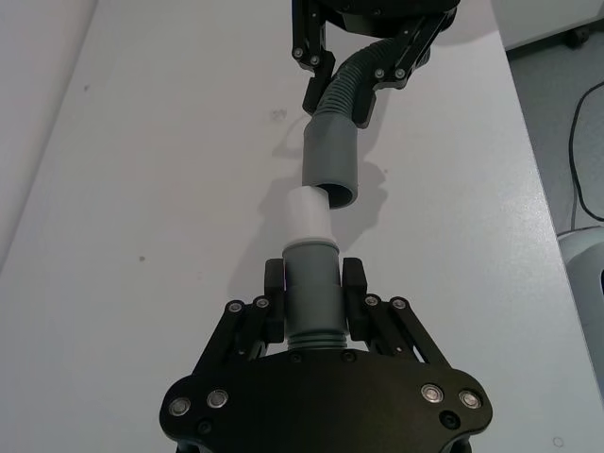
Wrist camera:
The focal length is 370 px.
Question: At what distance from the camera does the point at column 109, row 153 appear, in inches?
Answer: Maybe 18.0 in.

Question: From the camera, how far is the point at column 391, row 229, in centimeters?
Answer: I'd say 29.2 cm.

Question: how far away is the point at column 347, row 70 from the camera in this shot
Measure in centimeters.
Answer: Somewhere near 18.9 cm.

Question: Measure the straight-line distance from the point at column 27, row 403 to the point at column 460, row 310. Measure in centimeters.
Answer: Looks like 35.4 cm.

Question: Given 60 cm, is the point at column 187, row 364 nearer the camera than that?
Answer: Yes.

